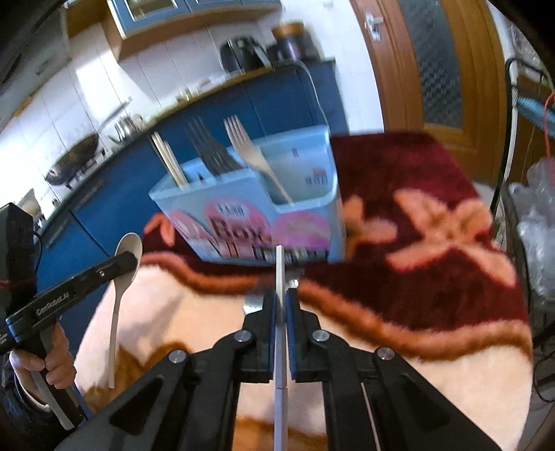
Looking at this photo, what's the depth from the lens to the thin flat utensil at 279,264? The distance between the camera and the thin flat utensil at 279,264 comes out to 14.1 cm.
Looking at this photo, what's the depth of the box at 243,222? The distance between the camera and the box at 243,222 comes out to 18.3 cm.
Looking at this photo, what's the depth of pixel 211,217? The distance between the camera and pixel 211,217 comes out to 18.9 cm.
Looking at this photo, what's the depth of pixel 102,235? The distance between the camera and pixel 102,235 comes out to 56.8 cm.
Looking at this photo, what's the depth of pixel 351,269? The distance between the camera and pixel 351,269 comes out to 18.0 cm.
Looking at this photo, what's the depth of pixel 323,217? The distance between the camera and pixel 323,217 comes out to 16.2 cm.
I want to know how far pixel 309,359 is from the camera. The distance between the lens and pixel 309,359 is 7.2 cm.
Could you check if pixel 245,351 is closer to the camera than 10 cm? Yes.
